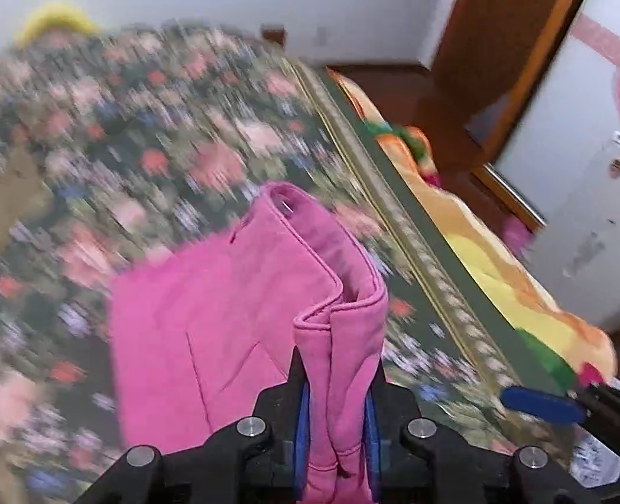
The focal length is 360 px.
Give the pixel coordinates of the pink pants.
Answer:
(242, 323)

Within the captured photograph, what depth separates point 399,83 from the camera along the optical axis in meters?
1.975

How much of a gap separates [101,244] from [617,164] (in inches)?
40.61

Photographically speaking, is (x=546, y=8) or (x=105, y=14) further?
(x=546, y=8)

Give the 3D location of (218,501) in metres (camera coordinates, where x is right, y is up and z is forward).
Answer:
(-0.018, -0.046, 0.054)

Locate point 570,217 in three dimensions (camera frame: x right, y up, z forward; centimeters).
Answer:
(72.2, 10.5, 82.2)

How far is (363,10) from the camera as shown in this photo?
162.6 centimetres

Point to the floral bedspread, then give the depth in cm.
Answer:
[112,146], 34.6 cm

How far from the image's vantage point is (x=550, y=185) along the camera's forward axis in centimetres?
112.5

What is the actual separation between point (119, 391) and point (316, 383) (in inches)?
6.69

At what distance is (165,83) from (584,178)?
0.996 meters

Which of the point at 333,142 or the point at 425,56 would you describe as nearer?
the point at 333,142

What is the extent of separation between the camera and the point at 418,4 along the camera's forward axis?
5.699 ft

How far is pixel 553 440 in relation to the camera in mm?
218

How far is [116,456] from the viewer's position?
0.521ft

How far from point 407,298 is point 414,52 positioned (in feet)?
7.541

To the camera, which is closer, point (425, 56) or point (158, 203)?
point (158, 203)

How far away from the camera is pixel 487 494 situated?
0.188ft

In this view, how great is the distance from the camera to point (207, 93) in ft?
1.510
